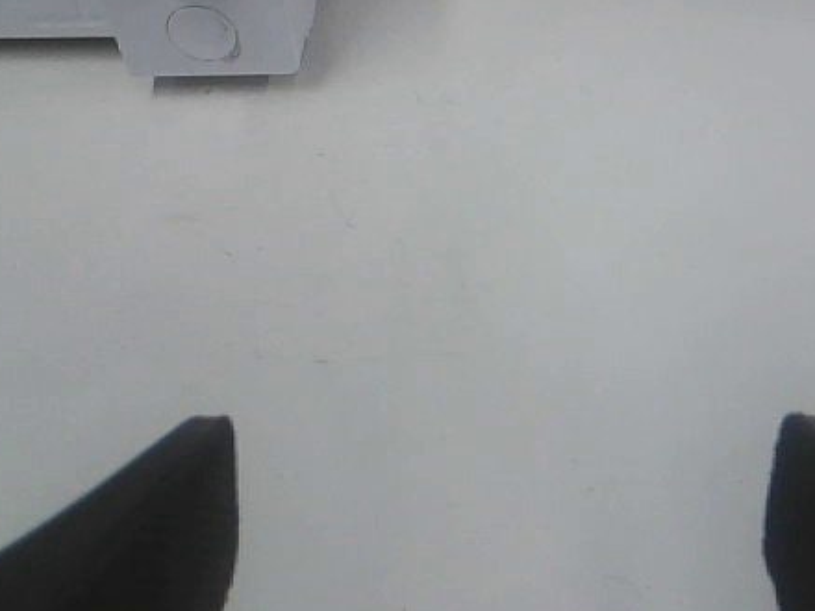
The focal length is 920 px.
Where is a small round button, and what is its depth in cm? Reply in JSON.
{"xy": [202, 32], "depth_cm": 48.8}
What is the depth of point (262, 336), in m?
0.42
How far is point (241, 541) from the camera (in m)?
0.36
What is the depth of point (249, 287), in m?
0.44
